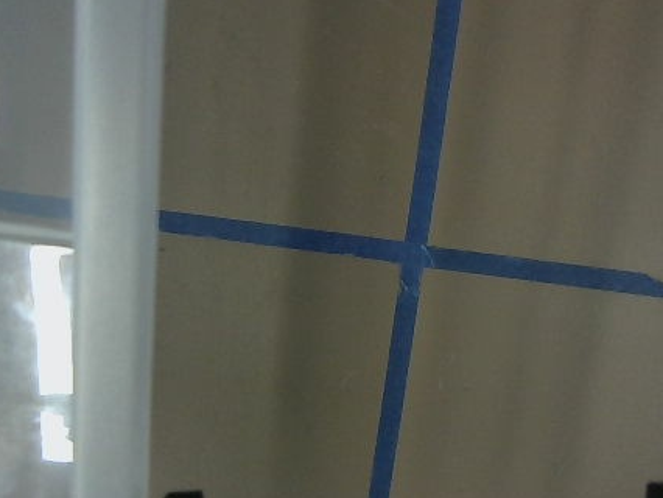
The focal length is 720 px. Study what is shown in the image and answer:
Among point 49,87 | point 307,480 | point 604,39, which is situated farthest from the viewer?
point 307,480

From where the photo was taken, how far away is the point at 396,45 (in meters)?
0.295

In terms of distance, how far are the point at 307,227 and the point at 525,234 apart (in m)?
0.096

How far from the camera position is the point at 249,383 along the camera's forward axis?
13.39 inches

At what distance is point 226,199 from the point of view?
1.045 ft

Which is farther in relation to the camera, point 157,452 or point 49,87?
point 157,452

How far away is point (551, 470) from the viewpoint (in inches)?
13.32

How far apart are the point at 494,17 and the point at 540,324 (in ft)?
0.444

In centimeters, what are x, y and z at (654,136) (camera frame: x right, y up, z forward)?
(13.6, 4.8, 29.5)

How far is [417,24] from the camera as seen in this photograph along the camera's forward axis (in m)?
0.292

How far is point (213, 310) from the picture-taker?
332 mm

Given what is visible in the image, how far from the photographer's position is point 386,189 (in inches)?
12.25

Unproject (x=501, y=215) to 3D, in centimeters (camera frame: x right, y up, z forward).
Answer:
(7.4, 1.5, 30.9)

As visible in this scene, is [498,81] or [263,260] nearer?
[498,81]

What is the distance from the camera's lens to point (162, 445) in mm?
353

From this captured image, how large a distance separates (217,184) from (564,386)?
0.182 metres

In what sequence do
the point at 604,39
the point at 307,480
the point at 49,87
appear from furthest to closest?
the point at 307,480 → the point at 49,87 → the point at 604,39

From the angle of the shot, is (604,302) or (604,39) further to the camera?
(604,302)

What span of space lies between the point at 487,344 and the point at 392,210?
0.076 m

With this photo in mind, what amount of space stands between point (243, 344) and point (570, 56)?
7.52 inches

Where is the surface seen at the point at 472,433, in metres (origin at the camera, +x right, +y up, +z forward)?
(0.066, -0.087, 0.337)

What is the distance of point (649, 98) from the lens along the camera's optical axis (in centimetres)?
29.1

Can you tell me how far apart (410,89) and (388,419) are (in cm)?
15.2
